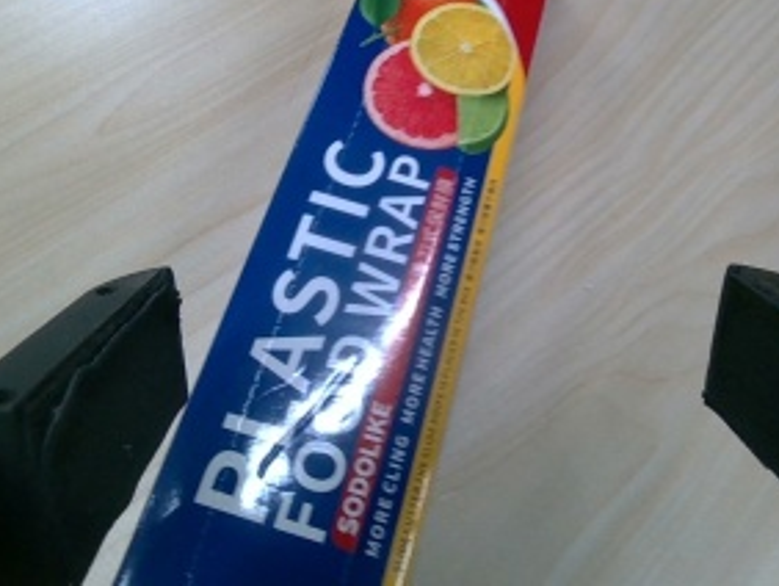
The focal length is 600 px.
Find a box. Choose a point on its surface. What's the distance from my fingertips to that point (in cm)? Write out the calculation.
Where the fingertips would meet: at (438, 294), depth ≈ 11.4 cm
Box: at (299, 468), depth ≈ 10.9 cm
Forward = object depth - fingertip depth = 10.9 - 11.4 = -0.5 cm
Right of the fingertips ≈ -2.6 cm
Down from the fingertips ≈ 3.2 cm
Straight-line distance = √(forward² + right² + down²) = √((-0.5)² + (-2.6)² + 3.2²) = 4.2 cm
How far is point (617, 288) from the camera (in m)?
0.20
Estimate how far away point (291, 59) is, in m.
0.21
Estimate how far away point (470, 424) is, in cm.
17.5
